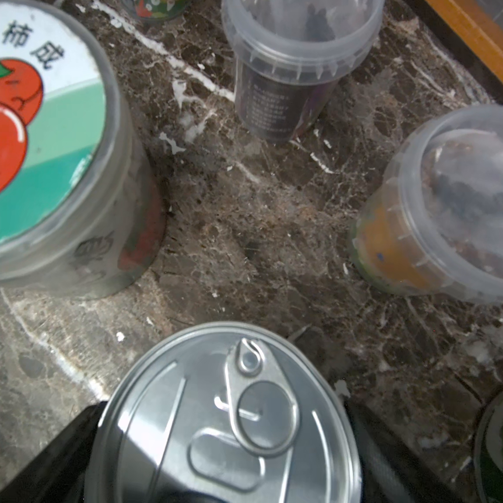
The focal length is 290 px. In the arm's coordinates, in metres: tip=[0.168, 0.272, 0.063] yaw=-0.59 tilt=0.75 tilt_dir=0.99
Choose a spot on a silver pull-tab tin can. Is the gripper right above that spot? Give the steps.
Silver pull-tab tin can: at (223, 414)
Where the gripper would land: (223, 415)
Gap right in the picture ≈ -0.001 m
Gap up in the picture ≈ 0.004 m
Picture right, in the arm's axes = (cos(yaw), sin(yaw)) = (cos(-0.59), sin(-0.59)) = (0.831, -0.556)
Picture up, in the arm's axes = (-sin(yaw), cos(yaw)) = (0.556, 0.831)
Move = gap right * picture right + gap up * picture up = -0.001 * (0.831, -0.556) + 0.004 * (0.556, 0.831) = (0.001, 0.004) m
Goal = tip + move = (0.168, 0.272) + (0.001, 0.004) = (0.169, 0.276) m
Distance to move = sqrt(0.001^2 + 0.004^2) = 0.004 m
Lined up (within 0.02 m)? 0.004 < 0.02, so yes
